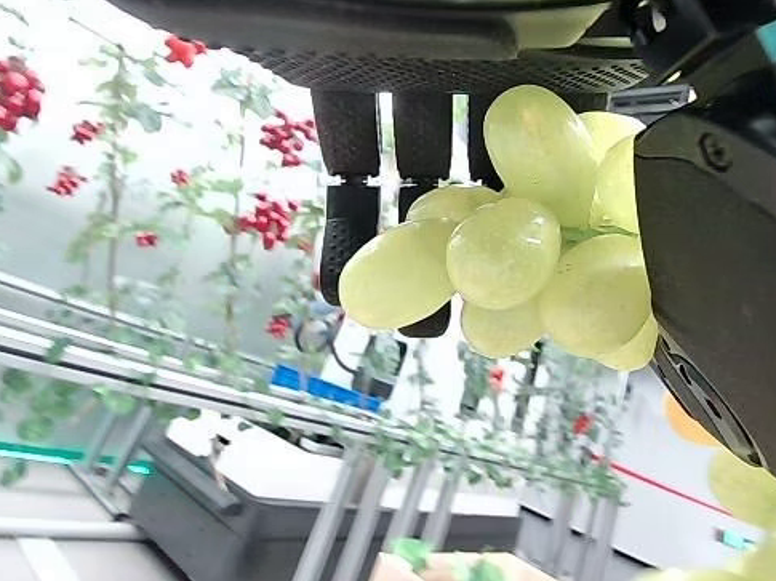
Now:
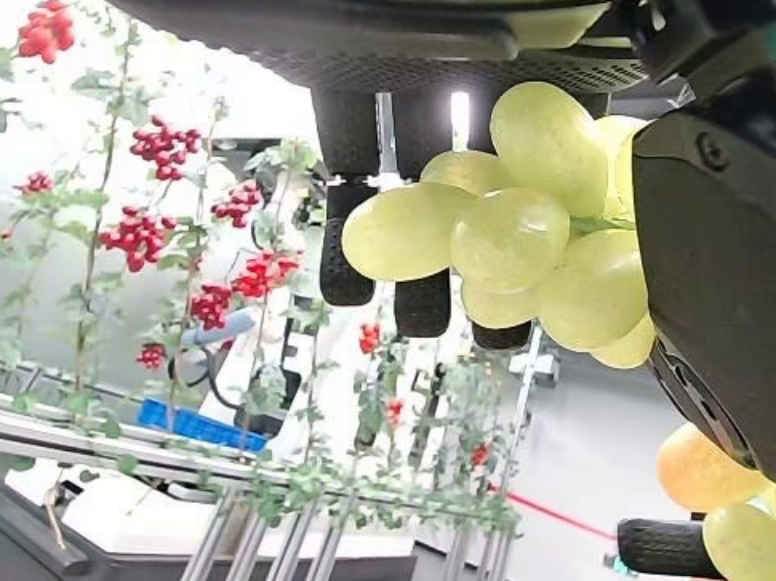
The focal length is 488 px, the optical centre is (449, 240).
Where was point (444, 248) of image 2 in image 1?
moved
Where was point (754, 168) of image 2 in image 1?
on the gripper
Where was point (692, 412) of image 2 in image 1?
on the gripper
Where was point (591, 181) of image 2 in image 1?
moved
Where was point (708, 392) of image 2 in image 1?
on the gripper
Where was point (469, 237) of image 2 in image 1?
moved
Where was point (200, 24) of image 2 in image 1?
on the gripper
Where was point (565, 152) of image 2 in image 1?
moved
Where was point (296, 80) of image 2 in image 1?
on the gripper
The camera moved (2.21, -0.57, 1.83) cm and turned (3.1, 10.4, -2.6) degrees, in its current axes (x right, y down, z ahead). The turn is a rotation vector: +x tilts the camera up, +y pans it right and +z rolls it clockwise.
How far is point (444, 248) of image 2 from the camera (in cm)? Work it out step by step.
Match in image 1: it moved, so can't triangulate
Depth by eye: about 10.8 cm
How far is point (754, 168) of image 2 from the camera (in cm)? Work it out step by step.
Match in image 1: it moves with the camera, so can't triangulate
Depth by eye: about 5.9 cm
